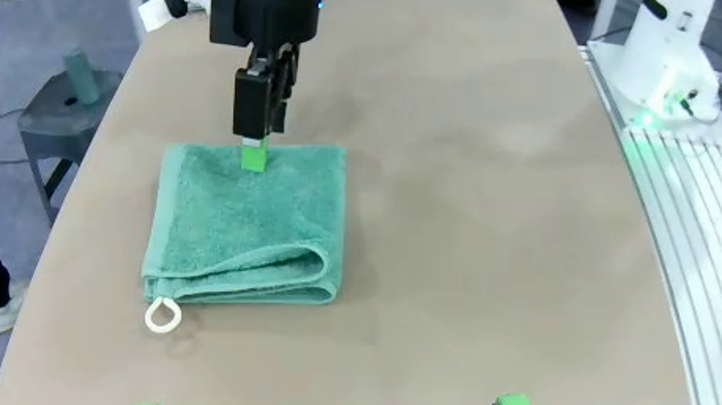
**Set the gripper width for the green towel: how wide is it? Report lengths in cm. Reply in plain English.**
The green towel has a width of 17.5 centimetres.

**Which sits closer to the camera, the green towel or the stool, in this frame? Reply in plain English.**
In the comparison between the green towel and the stool, the closer to the camera is the green towel.

